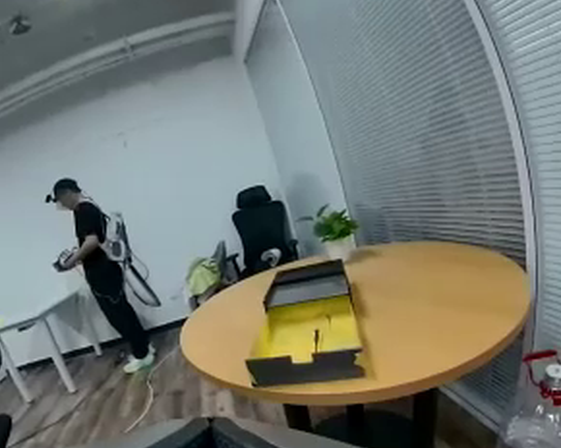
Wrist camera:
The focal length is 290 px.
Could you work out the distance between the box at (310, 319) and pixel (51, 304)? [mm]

Around 2336 millimeters.

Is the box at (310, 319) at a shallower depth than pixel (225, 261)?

Yes.

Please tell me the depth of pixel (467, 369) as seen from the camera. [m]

Around 0.405 meters.

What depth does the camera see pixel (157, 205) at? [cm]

Around 274.6 centimeters.

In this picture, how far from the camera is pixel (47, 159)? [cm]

Around 242.3 centimeters.

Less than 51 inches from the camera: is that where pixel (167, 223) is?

No.

